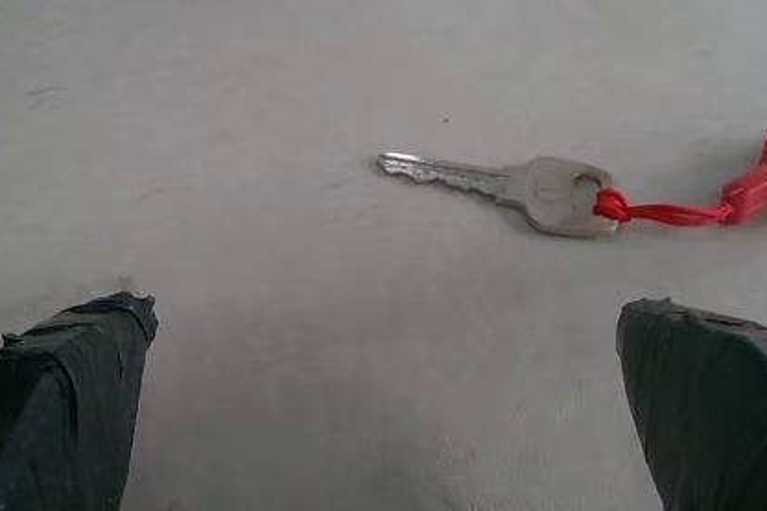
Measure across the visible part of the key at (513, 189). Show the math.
Actual size ≈ 4.8 cm
Endpoints: (378, 169), (595, 202)
Size in the image = √((595 − 378)² + (202 − 169)²) = 219 px
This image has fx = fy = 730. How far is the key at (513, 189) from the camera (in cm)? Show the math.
Depth = focal length × actual size / size in the image = 730 × 4.8 / 219 = 16.0 cm
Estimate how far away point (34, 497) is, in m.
0.062
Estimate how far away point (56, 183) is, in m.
0.160
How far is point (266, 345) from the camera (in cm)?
13.0
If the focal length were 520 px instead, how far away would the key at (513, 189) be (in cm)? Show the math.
Depth = focal length × actual size / size in the image = 520 × 4.8 / 219 = 11.4 cm
